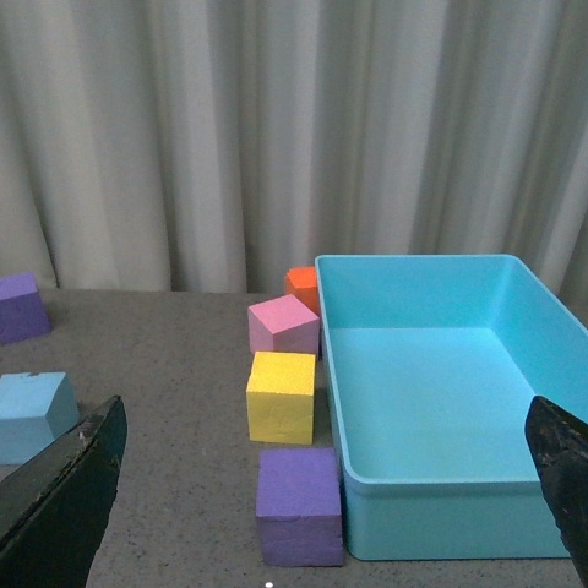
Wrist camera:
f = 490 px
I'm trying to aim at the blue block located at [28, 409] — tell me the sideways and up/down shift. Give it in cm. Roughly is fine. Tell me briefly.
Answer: I'd say 22 centimeters left and 22 centimeters down.
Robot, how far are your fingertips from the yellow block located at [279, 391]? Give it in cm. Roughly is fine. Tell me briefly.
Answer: 33 centimeters, roughly.
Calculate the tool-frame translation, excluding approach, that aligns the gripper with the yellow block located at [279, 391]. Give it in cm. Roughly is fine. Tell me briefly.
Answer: Move 1 centimeter left and 21 centimeters down.
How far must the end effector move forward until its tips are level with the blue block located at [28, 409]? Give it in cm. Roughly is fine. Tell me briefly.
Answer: 24 centimeters more.
